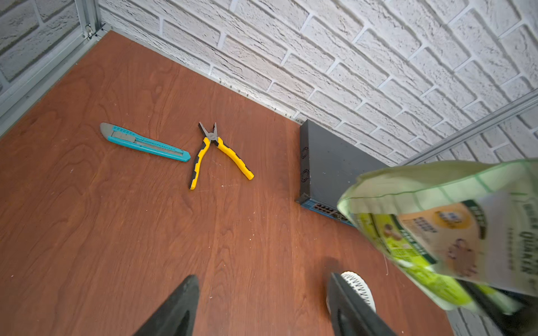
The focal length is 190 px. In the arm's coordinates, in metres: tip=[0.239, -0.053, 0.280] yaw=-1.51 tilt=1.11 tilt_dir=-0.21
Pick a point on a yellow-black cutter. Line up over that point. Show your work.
Yellow-black cutter: pixel (211, 138)
Spot straight below the gripper: (184, 296)
Gap right in the image: about -0.006 m, ignoring height (the point only appears right of the landing spot because of the viewpoint)
Gap up in the image: about 0.291 m
Image right, in the arm's axes = (cos(yaw), sin(yaw)) = (cos(-1.51), sin(-1.51)) = (0.061, -0.998)
Image up, in the arm's axes = (-sin(yaw), cos(yaw)) = (0.998, 0.061)
Move = gap right * image right + gap up * image up = -0.006 * (0.061, -0.998) + 0.291 * (0.998, 0.061) = (0.290, 0.024) m
Goal = tip + move = (0.239, -0.053) + (0.290, 0.024) = (0.529, -0.029) m
Distance to move = sqrt(0.290^2 + 0.024^2) = 0.291 m
Lined up before moving (within 0.02 m)? 0.291 >= 0.02, so no
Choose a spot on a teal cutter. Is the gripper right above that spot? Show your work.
Teal cutter: pixel (116, 134)
Spot straight below the gripper: (184, 296)
Gap right in the image: about -0.170 m
Gap up in the image: about 0.233 m
Image right, in the arm's axes = (cos(yaw), sin(yaw)) = (cos(-1.51), sin(-1.51)) = (0.061, -0.998)
Image up, in the arm's axes = (-sin(yaw), cos(yaw)) = (0.998, 0.061)
Move = gap right * image right + gap up * image up = -0.170 * (0.061, -0.998) + 0.233 * (0.998, 0.061) = (0.222, 0.184) m
Goal = tip + move = (0.239, -0.053) + (0.222, 0.184) = (0.461, 0.131) m
Distance to move = sqrt(0.222^2 + 0.184^2) = 0.288 m
Lined up (within 0.02 m)? 0.288 >= 0.02, so no
